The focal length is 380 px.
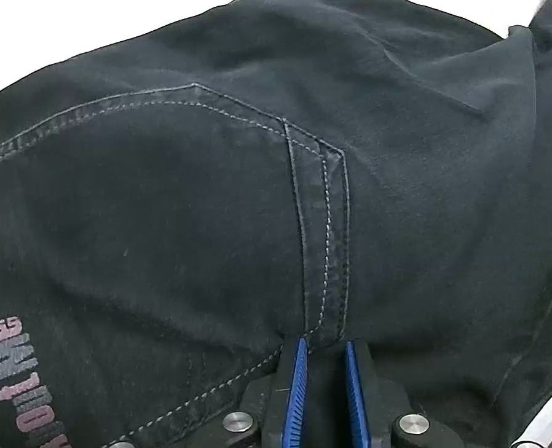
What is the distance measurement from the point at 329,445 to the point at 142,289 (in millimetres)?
75

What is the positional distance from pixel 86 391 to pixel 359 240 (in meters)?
0.101

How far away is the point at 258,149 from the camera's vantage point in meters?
0.132

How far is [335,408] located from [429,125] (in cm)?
12.1

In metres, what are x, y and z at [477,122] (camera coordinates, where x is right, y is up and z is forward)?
(0.093, 0.050, 0.159)

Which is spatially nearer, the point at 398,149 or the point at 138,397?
the point at 138,397

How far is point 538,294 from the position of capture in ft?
0.458

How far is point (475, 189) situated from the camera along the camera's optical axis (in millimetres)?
146

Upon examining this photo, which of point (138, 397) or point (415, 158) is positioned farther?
point (415, 158)

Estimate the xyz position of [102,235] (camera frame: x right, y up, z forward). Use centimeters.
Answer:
(-5.4, -0.2, 11.1)

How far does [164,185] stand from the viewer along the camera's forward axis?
0.393 ft

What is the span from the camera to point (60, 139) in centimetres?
10.9

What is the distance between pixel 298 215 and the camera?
129mm

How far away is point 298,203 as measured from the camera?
129 millimetres

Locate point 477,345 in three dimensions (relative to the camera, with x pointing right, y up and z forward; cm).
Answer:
(7.8, -4.7, 12.9)

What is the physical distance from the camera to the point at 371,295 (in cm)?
12.8

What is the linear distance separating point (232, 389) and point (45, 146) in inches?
3.92

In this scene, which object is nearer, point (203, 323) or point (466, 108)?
point (203, 323)

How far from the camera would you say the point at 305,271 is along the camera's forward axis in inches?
4.94

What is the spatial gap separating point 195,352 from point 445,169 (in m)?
0.118

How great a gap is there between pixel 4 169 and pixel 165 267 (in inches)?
2.55
